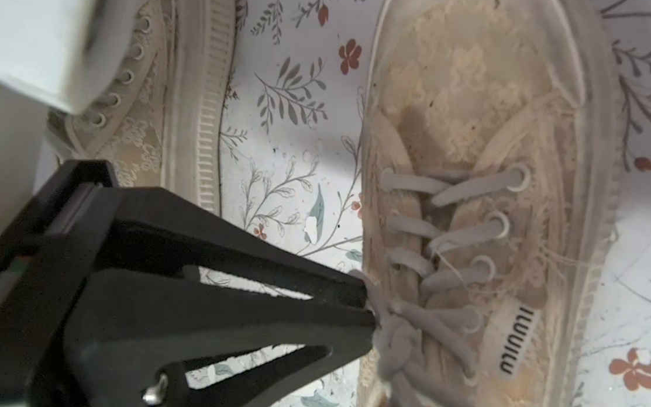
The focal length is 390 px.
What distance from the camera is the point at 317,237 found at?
0.25 meters

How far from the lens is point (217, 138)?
0.981ft

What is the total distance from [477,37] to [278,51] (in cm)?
15.6

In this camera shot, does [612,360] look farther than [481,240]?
Yes

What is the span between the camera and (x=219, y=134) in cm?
30.4

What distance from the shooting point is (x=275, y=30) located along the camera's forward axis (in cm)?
26.6

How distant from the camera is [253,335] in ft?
0.34

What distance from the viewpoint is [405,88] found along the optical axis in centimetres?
15.6

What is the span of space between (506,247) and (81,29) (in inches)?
4.76

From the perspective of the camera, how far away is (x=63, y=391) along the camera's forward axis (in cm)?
9.1

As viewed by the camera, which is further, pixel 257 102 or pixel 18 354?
pixel 257 102

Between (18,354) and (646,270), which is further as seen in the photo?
(646,270)

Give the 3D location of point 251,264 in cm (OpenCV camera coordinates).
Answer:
(-2.3, 1.9, 13.0)

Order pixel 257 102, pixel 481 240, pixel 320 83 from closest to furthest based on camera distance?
pixel 481 240 → pixel 320 83 → pixel 257 102

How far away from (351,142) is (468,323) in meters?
0.13

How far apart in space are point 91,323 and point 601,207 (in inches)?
6.08

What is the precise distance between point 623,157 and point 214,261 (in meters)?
0.16

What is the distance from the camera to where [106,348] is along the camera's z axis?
0.09 meters

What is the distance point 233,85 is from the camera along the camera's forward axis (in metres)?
0.29

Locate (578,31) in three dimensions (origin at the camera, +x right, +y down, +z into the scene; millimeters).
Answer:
(83, -53, 125)

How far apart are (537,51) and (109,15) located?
0.394ft

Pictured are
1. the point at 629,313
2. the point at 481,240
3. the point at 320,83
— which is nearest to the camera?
the point at 481,240

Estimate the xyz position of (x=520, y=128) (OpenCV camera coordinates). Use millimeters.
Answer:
(66, -23, 127)
